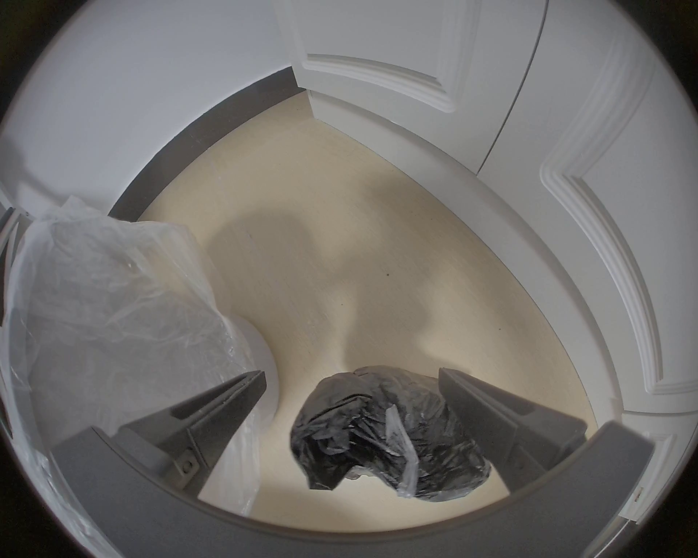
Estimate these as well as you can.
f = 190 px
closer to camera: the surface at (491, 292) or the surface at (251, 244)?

The surface at (491, 292).

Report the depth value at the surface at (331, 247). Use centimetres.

25.8cm.

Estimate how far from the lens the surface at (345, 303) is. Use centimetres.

23.4cm.

